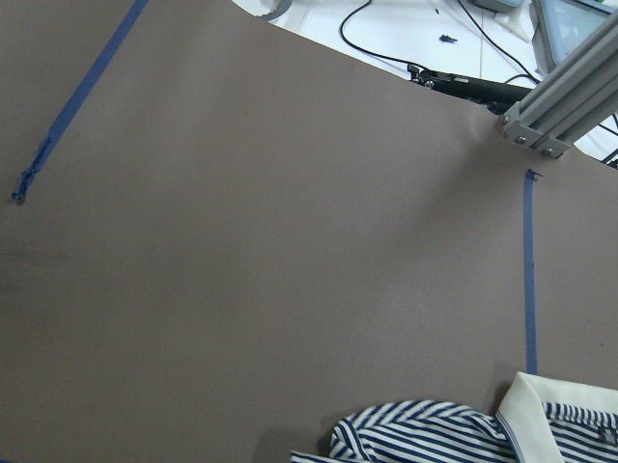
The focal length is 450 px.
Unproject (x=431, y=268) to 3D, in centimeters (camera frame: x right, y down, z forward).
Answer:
(9.9, 2.8, 36.7)

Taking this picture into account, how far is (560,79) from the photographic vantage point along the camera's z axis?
0.40m

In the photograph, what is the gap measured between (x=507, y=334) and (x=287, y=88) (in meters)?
0.28

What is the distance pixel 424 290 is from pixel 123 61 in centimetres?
30.7

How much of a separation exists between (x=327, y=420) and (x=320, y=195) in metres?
0.17

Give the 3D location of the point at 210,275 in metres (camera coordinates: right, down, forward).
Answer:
(-0.069, 0.029, 0.311)

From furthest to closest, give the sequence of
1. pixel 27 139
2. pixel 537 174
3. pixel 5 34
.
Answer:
pixel 537 174, pixel 5 34, pixel 27 139

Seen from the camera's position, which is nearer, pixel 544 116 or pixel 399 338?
pixel 399 338

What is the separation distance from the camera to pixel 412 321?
341mm

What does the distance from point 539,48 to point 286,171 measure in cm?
61.2

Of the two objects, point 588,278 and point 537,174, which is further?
point 537,174

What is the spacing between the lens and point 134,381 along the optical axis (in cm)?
27.0

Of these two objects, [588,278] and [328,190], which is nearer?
[328,190]

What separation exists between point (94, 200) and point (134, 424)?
151mm

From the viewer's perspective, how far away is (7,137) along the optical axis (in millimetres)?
311

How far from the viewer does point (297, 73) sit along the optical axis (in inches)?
16.38

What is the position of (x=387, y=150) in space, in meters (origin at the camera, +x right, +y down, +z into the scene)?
(0.071, -0.076, 0.408)

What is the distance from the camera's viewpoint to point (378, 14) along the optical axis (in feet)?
2.17

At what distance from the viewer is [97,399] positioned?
260 mm

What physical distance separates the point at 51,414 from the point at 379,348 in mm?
209

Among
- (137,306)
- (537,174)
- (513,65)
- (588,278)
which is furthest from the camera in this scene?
(513,65)

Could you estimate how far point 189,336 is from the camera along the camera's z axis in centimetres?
29.1

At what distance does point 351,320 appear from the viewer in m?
0.33
